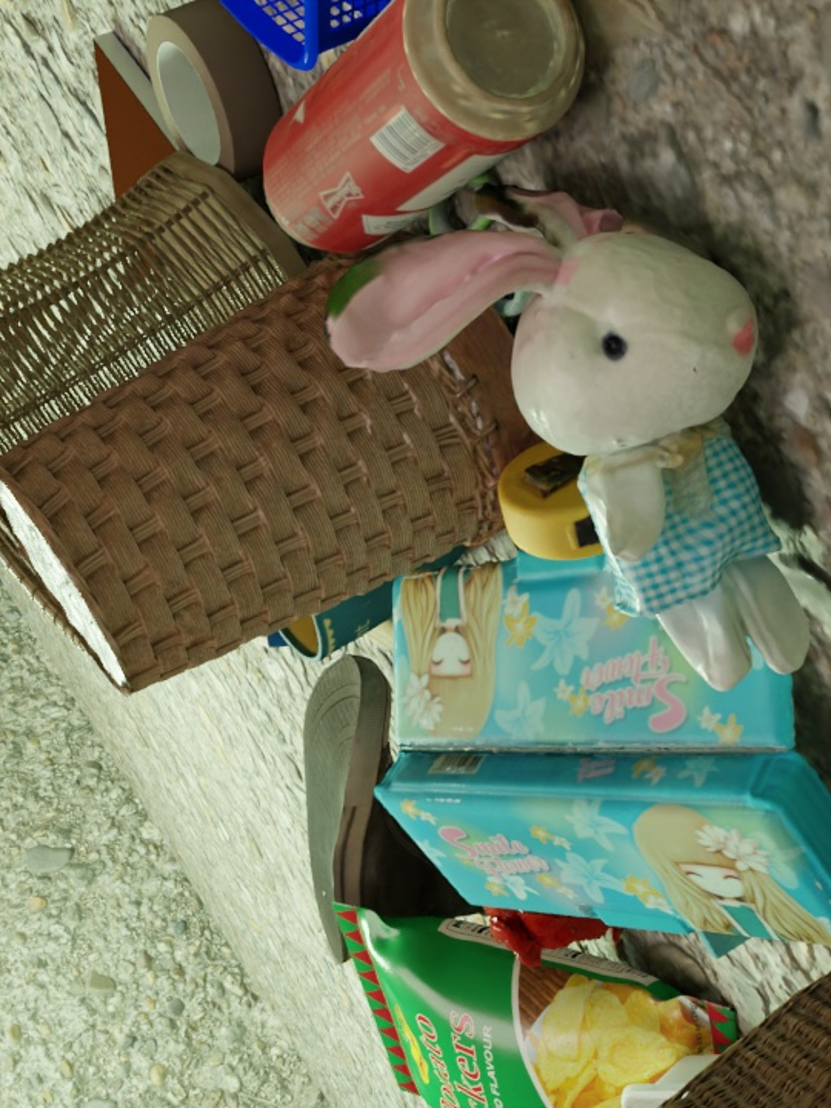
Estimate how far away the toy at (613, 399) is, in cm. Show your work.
Opposite edges: (357, 261), (806, 657)
Actual span ≈ 20.2 cm
Span in the image = √((806 − 357)² + (657 − 261)²) = 599 px
Focal length ≈ 1410 px
Depth = focal length × actual span / span in the image = 1410 × 20.2 / 599 = 47.5 cm
